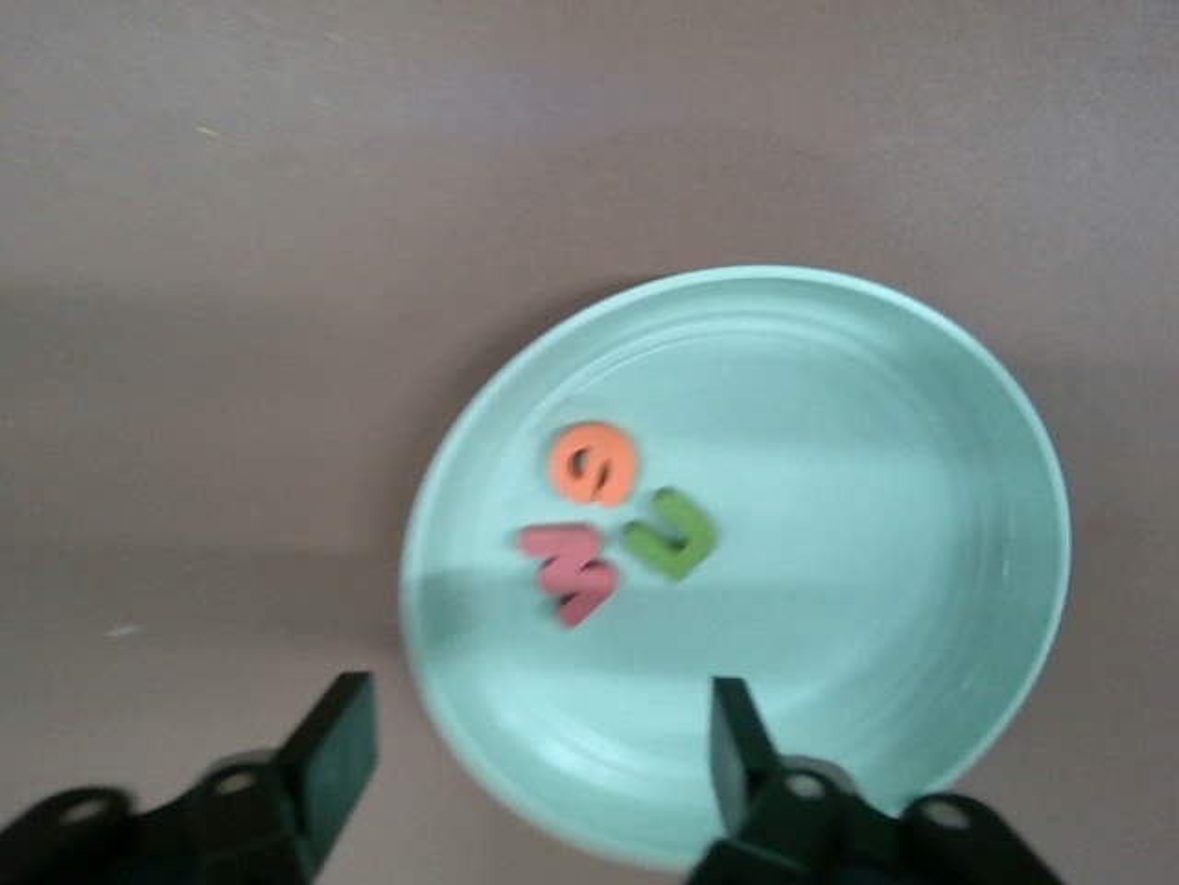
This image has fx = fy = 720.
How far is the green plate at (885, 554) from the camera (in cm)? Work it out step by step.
Actual span ~ 19.8 cm
Edge pixels: (405, 646), (1060, 470)
Apparent span = sqrt((1060 - 405)**2 + (646 - 470)**2) = 678 px
Depth = focal length * actual span / apparent span = 720 * 19.8 / 678 = 21.0 cm
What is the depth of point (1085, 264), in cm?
21.5
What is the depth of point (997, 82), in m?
0.20
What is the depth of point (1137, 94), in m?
0.20
